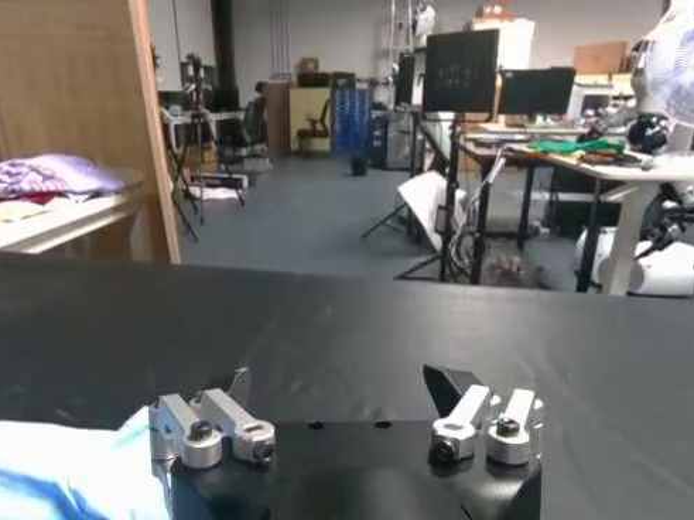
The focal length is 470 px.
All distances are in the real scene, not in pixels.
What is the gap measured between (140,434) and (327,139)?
23.717ft

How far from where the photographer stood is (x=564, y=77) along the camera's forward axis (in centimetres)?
349.8

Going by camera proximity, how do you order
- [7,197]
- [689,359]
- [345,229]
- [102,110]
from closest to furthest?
[689,359]
[7,197]
[102,110]
[345,229]

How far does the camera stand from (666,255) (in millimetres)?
2435

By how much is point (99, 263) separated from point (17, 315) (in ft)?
0.502

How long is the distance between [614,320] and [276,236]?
311.8cm

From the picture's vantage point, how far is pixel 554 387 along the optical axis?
1.218ft

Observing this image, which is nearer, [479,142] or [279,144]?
[479,142]

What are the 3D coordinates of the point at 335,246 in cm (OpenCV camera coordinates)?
(-8.6, -9.3, 327.9)

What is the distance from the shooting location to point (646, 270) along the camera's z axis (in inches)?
93.96

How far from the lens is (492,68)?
1909 mm

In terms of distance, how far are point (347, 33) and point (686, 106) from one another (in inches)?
248.19

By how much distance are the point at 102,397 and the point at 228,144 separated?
5.761 metres

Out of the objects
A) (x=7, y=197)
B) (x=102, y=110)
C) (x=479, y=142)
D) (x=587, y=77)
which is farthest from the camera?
(x=587, y=77)

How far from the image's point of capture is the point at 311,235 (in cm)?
352.7

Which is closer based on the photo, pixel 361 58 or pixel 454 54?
pixel 454 54

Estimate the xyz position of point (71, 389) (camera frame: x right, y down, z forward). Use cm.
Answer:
(-22.1, 10.4, 35.6)

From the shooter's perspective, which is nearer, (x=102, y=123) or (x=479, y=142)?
(x=102, y=123)

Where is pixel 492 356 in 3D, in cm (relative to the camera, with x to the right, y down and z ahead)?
(12.5, 8.4, 41.1)

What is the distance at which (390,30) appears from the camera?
6.817 m

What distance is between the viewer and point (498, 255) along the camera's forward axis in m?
3.122

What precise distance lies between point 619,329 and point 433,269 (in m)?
2.362

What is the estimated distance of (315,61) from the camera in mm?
6904
